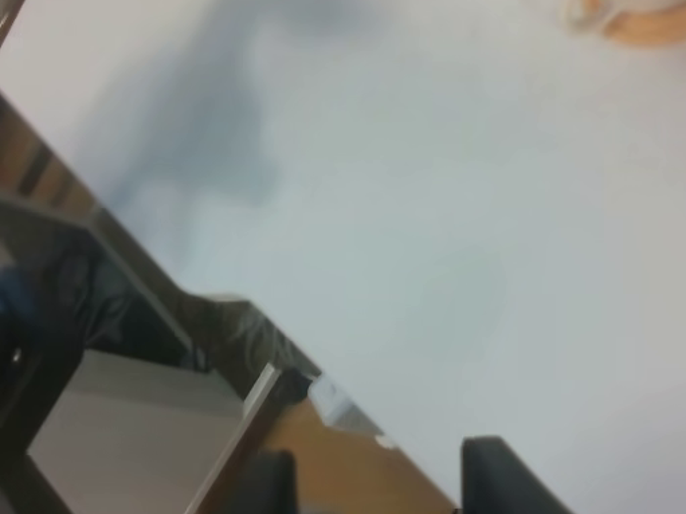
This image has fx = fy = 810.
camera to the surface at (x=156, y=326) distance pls 1.487 metres
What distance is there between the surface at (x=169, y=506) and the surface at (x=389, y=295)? 1.036 metres
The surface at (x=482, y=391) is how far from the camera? 0.331 metres
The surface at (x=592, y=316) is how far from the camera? 0.314 metres
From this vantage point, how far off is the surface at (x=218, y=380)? 1.348 metres
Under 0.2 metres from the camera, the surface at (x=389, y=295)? no
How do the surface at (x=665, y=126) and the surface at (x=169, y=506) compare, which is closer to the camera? the surface at (x=665, y=126)
